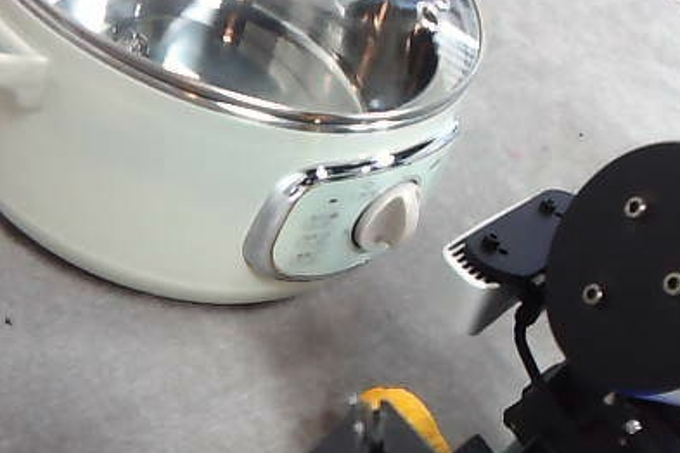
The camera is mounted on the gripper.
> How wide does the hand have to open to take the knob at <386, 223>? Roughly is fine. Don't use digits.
four centimetres
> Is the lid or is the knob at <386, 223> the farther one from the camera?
the lid
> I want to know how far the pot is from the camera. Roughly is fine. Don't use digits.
forty-five centimetres
